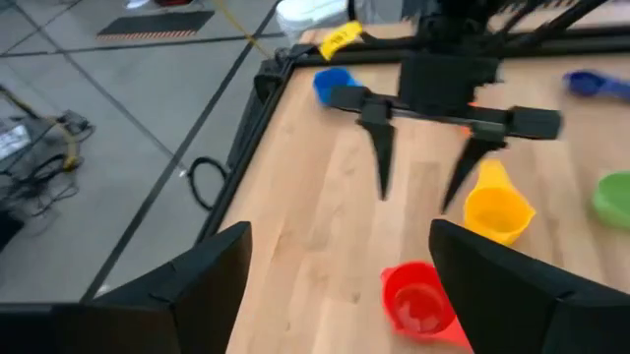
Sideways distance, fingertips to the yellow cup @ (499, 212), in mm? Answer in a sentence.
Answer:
The arm's lateral step to align the jaws with the yellow cup @ (499, 212) is 229 millimeters right.
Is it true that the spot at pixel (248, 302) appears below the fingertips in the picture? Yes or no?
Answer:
Yes.
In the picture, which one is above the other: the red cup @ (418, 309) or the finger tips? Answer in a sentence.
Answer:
The finger tips appear above the red cup @ (418, 309) in the picture.
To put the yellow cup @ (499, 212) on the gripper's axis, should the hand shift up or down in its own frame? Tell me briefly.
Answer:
Move down.
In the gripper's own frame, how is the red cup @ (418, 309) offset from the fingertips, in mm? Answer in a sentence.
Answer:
The gripper should go 112 millimeters right, 223 millimeters down and 212 millimeters forward.
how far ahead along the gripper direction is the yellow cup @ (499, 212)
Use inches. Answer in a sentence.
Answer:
The forward offset of the yellow cup @ (499, 212) from the gripper's fingertips along the gripper's axis is 11.1 inches.
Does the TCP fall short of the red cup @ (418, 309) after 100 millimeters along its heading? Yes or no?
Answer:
yes
